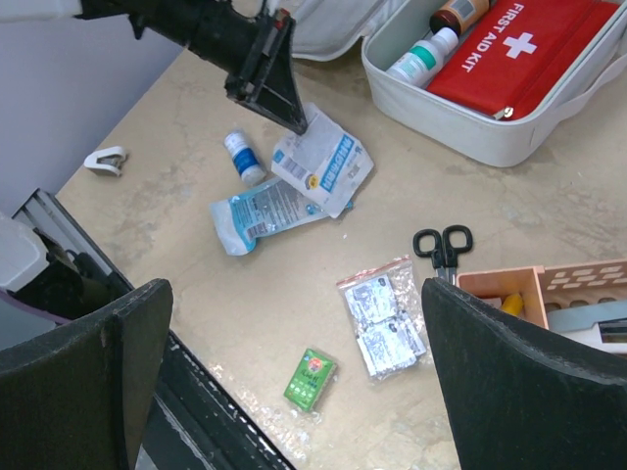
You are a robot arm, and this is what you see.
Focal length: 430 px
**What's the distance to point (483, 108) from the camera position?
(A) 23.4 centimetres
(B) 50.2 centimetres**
B

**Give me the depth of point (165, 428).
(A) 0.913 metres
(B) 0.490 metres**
B

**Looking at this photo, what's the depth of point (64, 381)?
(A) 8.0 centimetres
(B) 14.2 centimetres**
A

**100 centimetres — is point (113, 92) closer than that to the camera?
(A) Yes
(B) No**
A

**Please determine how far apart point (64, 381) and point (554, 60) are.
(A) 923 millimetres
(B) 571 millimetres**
B

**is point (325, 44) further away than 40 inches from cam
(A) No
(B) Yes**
A

